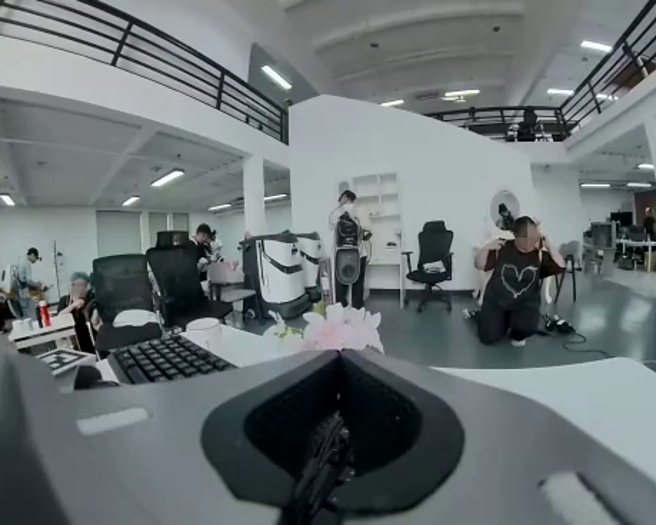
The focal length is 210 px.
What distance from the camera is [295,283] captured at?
106.47 inches

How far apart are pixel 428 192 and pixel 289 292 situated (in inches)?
89.87

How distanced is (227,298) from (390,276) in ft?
7.323

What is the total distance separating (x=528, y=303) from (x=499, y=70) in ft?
20.188

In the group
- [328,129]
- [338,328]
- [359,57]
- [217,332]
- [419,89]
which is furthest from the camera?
[419,89]

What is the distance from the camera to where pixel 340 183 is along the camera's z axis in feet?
10.219

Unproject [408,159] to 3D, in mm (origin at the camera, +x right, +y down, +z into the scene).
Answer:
(1136, -1461, 2744)

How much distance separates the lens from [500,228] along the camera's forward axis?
2396mm

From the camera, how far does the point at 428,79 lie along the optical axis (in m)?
4.398

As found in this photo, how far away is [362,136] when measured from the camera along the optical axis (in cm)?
294.1

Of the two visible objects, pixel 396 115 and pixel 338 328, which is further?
pixel 396 115

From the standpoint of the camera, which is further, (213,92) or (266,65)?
(266,65)

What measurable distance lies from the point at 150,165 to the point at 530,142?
21.866ft

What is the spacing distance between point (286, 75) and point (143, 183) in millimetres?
3912

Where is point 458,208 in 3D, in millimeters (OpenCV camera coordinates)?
(1775, -724, 2594)

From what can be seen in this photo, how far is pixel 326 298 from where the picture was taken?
3059 millimetres

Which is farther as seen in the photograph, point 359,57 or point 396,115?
point 359,57

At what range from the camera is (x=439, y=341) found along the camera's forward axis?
179.8 cm

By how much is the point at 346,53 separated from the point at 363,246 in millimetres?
5089

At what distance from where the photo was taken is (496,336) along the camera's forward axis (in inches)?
60.55

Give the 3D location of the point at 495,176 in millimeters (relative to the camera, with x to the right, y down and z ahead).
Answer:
(2284, -1144, 2332)

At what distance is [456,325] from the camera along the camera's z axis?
2.005 m

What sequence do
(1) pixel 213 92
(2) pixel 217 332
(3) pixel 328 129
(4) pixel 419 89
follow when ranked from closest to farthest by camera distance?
(2) pixel 217 332, (1) pixel 213 92, (3) pixel 328 129, (4) pixel 419 89
